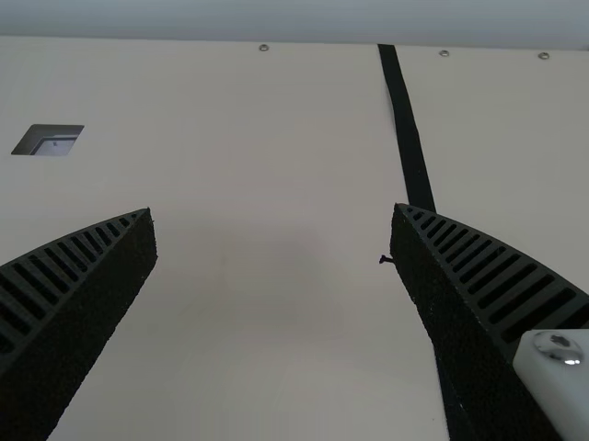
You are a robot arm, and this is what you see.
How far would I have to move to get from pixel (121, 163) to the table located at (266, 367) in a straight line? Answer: Approximately 10.1 in.
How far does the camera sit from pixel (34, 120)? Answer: It's 16.2 in away.
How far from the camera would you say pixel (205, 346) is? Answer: It's 10.3 in away.
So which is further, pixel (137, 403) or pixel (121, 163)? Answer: I'd go with pixel (121, 163).
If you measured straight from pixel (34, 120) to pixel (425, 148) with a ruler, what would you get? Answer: Estimated: 17.5 in.
